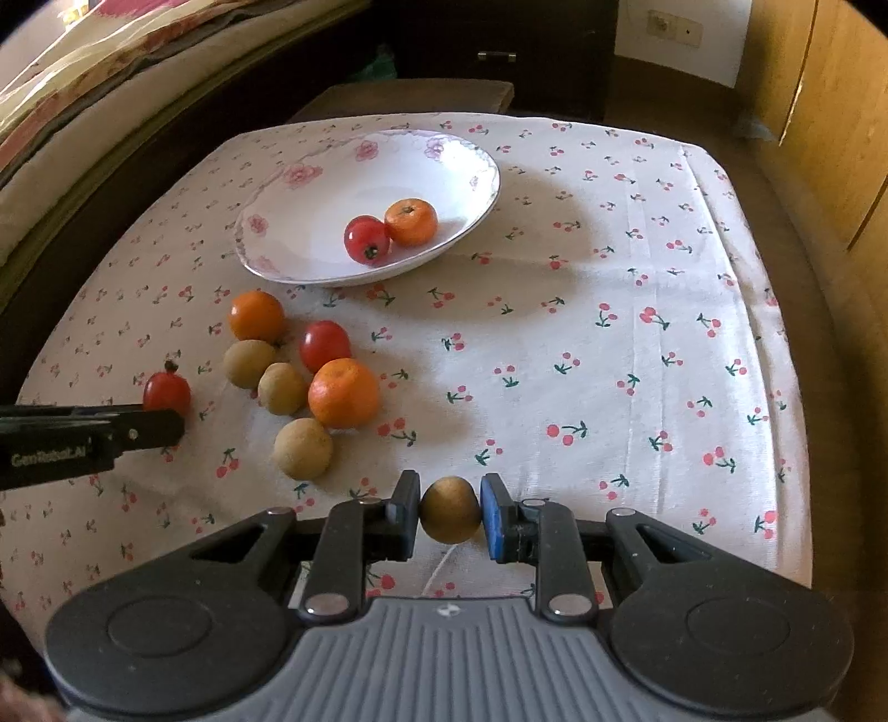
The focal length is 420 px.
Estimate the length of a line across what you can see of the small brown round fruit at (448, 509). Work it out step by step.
True span ~ 2.3 cm
Endpoints: (441, 478), (457, 543)
Apparent span = sqrt((457 - 441)**2 + (543 - 478)**2) = 67 px
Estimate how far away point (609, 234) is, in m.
0.258
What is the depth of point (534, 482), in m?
0.181
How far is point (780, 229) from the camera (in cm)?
65.9
